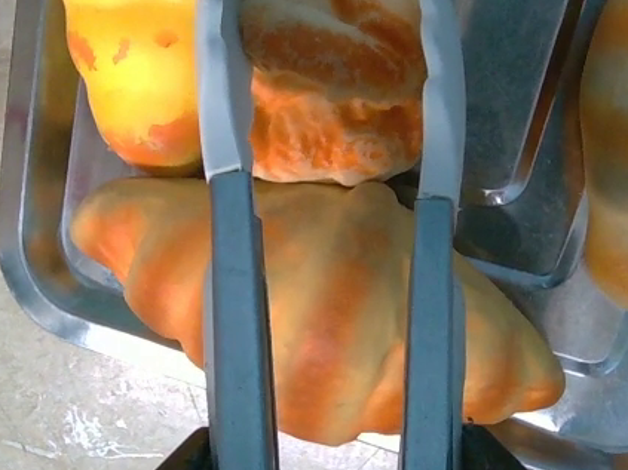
Prompt: Range to the point at (82, 464)?
(A) 11.8 cm
(B) 23.6 cm
(C) 47.2 cm
Response: (B)

Prompt: camera to the point at (269, 61) distance pls
(A) 13.7 cm
(B) 6.7 cm
Response: (A)

Prompt: What depth does the camera see the point at (135, 83) at?
(A) 28.9 cm
(B) 16.7 cm
Response: (B)

Prompt: how much further is the point at (118, 408) than the point at (70, 9) from the cam
(A) 10.9 cm
(B) 37.8 cm
(C) 20.3 cm
(D) 5.9 cm
Response: (D)

Prompt: Which is farther away in this picture, the point at (48, 143) or the point at (196, 341)?
(A) the point at (48, 143)
(B) the point at (196, 341)
Response: (A)

Prompt: Next, the distance between the point at (82, 464) and the point at (269, 61).
(A) 18.7 cm
(B) 39.9 cm
Response: (A)

